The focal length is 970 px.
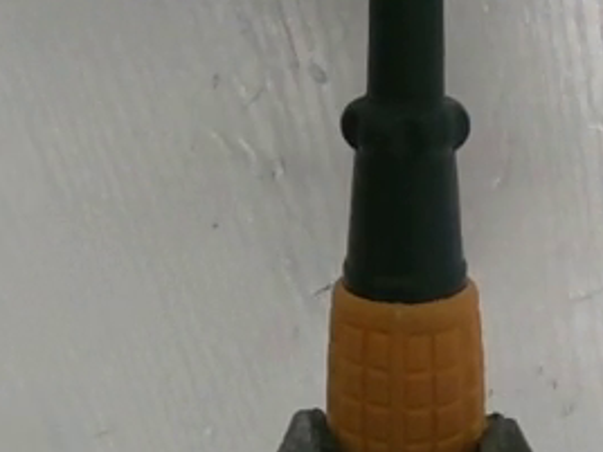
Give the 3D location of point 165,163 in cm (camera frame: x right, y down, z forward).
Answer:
(-2.6, -1.2, 19.8)

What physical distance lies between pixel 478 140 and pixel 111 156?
72 millimetres

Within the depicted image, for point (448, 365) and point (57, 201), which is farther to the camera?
point (57, 201)

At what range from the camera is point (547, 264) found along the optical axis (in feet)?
0.632

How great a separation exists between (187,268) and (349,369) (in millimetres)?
82

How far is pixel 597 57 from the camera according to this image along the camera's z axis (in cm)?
17.9

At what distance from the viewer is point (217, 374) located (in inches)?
8.32

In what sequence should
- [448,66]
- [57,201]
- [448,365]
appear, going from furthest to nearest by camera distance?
[57,201]
[448,66]
[448,365]

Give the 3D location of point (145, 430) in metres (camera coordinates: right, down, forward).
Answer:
(-0.034, 0.046, 0.219)

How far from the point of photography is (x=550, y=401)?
0.663 ft

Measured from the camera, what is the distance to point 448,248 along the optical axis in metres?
0.124

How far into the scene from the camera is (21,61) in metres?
0.195

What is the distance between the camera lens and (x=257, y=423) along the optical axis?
0.703ft

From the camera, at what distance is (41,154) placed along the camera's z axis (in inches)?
7.91

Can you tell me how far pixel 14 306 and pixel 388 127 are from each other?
0.392 feet

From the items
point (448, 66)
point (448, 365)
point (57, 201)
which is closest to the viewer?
point (448, 365)

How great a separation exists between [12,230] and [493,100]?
101mm

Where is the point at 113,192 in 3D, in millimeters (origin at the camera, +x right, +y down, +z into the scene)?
(-37, -6, 201)

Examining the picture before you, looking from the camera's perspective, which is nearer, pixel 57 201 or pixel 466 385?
pixel 466 385

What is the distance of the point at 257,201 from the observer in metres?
0.197

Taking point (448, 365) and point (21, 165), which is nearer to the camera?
point (448, 365)

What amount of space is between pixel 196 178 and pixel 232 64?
0.079 ft
